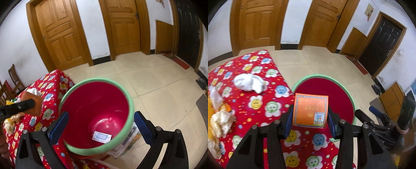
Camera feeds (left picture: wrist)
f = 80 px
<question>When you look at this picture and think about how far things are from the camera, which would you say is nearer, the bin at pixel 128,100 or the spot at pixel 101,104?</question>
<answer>That would be the bin at pixel 128,100.</answer>
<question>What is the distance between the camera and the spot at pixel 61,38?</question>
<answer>121.8 cm.</answer>
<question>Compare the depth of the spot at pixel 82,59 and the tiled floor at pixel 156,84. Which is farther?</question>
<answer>The spot at pixel 82,59 is further away.</answer>
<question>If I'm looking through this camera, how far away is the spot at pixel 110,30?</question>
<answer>About 112.8 cm from the camera.</answer>
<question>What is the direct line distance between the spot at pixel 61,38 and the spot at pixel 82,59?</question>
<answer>My estimate is 67.5 cm.</answer>
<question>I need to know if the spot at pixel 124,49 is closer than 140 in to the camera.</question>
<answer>yes</answer>
